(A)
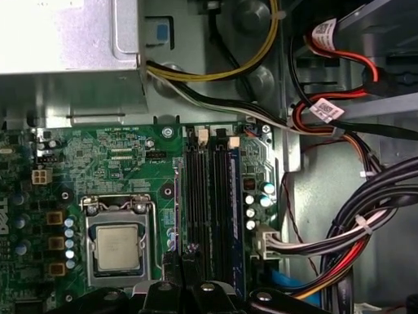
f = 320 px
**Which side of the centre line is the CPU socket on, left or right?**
left

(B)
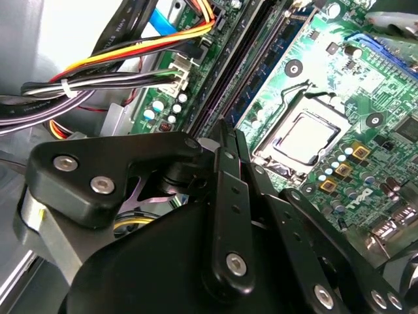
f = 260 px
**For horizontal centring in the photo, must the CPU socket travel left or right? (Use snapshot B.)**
left

